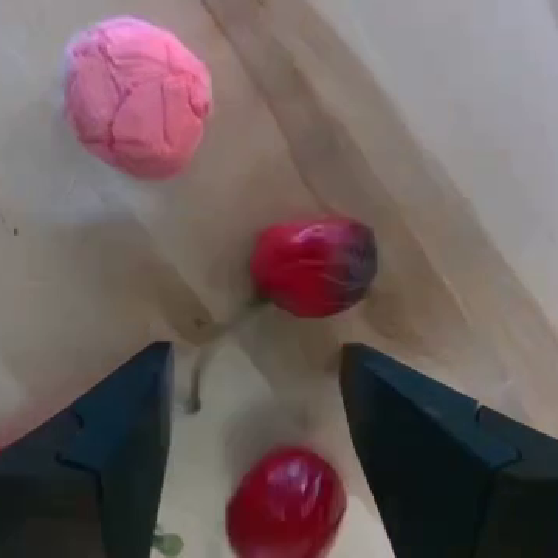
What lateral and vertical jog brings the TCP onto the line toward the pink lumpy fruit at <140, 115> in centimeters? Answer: left 2.4 cm, then up 5.2 cm
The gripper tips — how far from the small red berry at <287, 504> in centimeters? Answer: about 2.9 cm
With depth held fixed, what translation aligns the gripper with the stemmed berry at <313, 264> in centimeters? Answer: right 0.6 cm, then up 2.6 cm
